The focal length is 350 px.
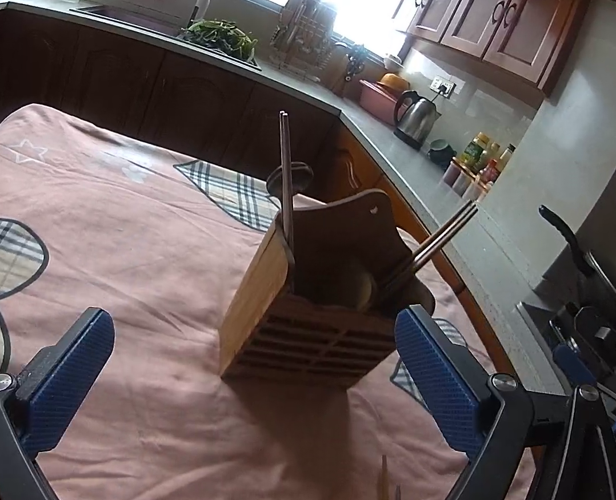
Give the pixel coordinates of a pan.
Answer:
(600,269)

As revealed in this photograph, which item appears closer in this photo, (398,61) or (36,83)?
(36,83)

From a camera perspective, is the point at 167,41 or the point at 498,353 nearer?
the point at 498,353

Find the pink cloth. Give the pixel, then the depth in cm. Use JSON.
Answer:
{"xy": [97, 234], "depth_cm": 32.4}

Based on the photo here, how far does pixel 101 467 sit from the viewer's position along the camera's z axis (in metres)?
0.174

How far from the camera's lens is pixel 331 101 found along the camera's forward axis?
136.4cm

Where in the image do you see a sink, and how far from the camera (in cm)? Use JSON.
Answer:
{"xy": [143, 12], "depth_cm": 127.7}

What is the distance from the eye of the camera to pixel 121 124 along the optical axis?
3.794 feet

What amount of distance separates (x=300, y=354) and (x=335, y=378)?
0.068 m

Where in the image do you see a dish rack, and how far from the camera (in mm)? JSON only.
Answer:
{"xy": [303, 35], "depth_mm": 1421}

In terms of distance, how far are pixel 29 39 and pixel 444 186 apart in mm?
1621

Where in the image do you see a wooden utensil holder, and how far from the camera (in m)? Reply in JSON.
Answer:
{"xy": [303, 326], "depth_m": 0.260}

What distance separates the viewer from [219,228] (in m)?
0.447

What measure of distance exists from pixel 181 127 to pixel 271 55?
635 mm

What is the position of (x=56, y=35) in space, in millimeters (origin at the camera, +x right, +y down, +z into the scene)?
(-881, -761, 849)

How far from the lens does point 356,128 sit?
1.194 metres

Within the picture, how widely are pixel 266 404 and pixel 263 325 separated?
92 mm

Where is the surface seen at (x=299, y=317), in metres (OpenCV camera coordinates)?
(-0.005, 0.049, 0.253)

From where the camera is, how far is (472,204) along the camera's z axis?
0.314 metres

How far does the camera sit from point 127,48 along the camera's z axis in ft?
3.189

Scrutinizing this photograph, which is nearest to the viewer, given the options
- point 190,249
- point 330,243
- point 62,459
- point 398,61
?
point 62,459

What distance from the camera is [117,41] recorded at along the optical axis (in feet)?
3.093

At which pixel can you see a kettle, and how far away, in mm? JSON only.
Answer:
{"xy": [417, 120], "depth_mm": 1444}
